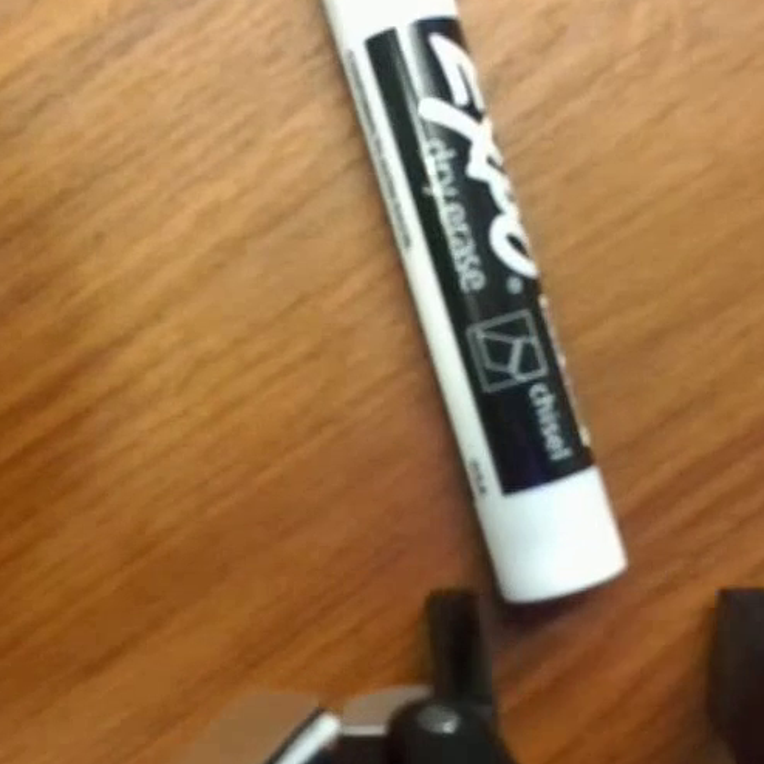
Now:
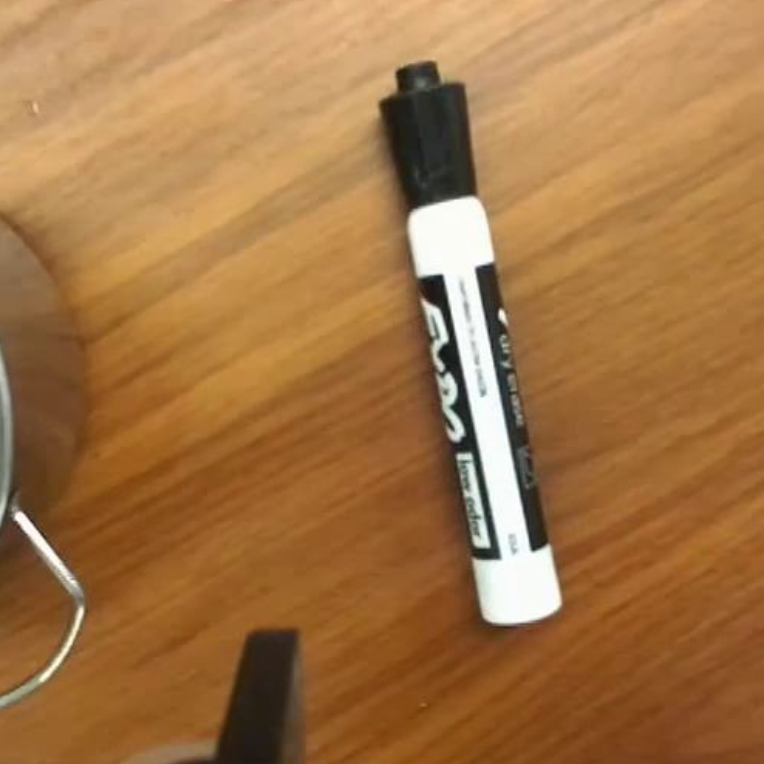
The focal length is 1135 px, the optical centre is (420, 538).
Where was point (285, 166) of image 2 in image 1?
out of view
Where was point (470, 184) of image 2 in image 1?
out of view
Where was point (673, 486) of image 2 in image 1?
out of view
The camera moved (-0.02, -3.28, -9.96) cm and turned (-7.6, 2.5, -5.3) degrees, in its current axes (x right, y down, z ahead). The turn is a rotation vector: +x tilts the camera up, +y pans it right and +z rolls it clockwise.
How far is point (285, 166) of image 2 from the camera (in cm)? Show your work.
Same point in image 1: out of view, so can't triangulate
Depth ≈ 24.8 cm
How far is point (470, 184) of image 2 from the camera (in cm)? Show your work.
Same point in image 1: out of view, so can't triangulate
Depth ≈ 24.3 cm
